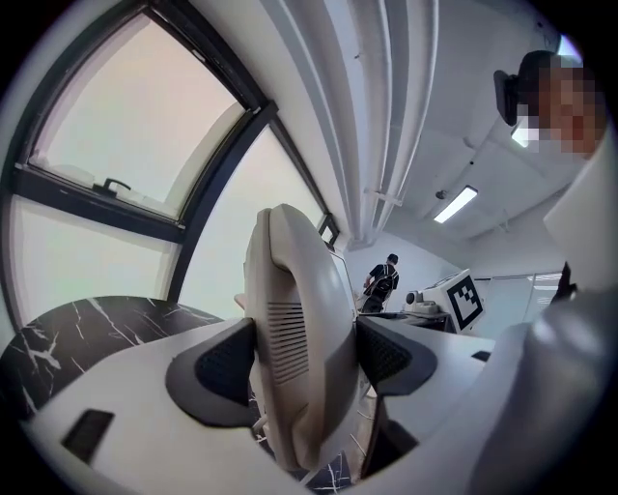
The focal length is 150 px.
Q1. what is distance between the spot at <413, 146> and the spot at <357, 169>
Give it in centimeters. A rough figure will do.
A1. approx. 61 cm

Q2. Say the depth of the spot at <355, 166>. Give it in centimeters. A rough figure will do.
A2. approx. 124 cm

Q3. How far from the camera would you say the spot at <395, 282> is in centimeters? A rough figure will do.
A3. approx. 205 cm

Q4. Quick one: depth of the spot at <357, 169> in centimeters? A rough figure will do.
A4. approx. 126 cm

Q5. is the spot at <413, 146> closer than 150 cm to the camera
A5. yes

